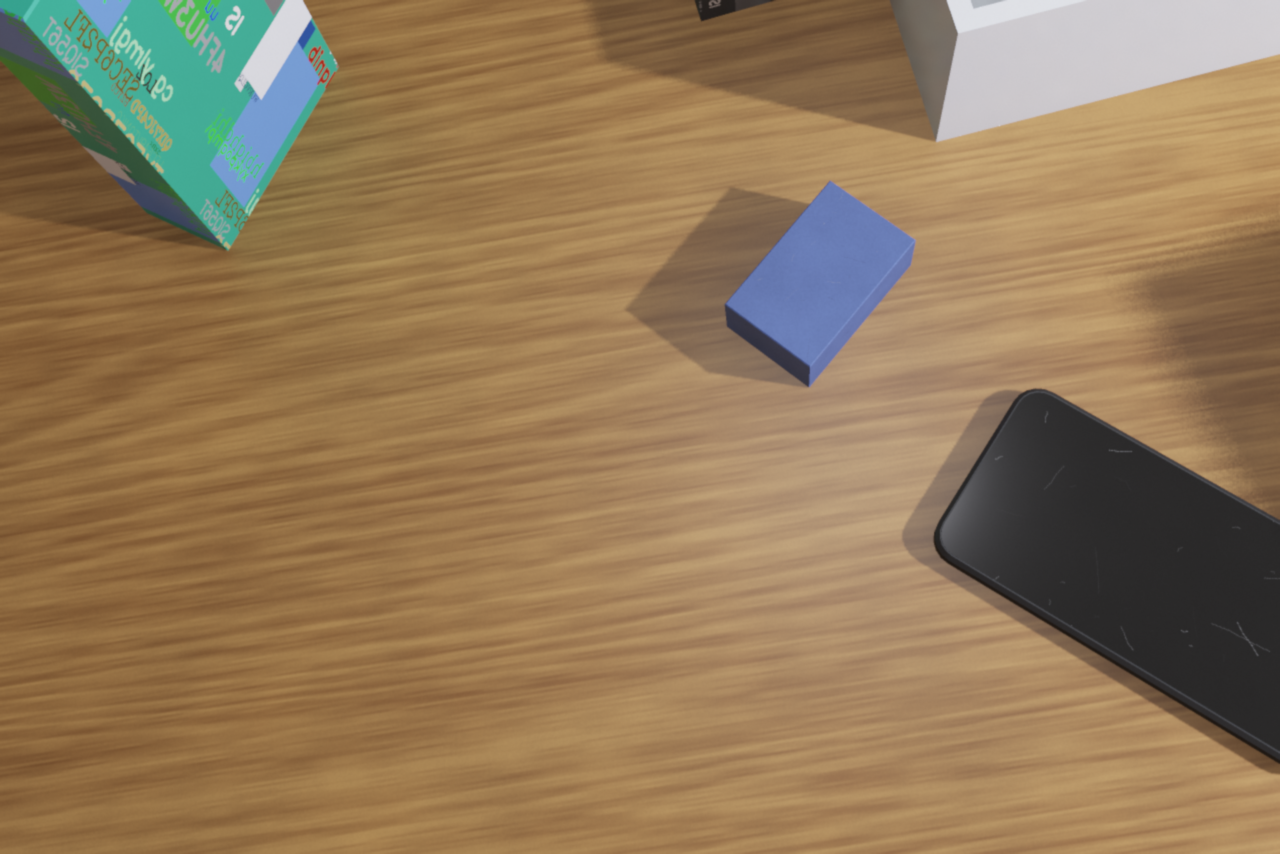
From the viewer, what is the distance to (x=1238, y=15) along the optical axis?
0.518m

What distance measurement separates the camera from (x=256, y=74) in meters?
0.536

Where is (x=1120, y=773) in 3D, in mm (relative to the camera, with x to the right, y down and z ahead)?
(154, 111, 489)

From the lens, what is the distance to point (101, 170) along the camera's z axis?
58.5cm

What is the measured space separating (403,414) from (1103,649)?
252 millimetres

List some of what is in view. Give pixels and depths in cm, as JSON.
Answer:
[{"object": "block", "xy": [819, 283], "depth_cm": 52.1}]

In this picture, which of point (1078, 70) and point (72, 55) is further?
point (1078, 70)

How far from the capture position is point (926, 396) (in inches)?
20.87

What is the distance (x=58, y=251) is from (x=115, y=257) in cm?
2.3

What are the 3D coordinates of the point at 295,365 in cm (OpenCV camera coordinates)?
(-12.5, -2.2, 55.5)

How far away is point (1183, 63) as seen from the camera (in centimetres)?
54.3

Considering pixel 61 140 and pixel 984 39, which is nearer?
pixel 984 39

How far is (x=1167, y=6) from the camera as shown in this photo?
1.643 feet

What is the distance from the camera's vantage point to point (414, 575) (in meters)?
0.529

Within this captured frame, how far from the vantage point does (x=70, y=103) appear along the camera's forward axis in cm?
47.7

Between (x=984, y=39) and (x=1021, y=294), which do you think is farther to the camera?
(x=1021, y=294)

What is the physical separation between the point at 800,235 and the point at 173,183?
21.4 centimetres

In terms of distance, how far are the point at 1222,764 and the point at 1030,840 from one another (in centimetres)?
6.6
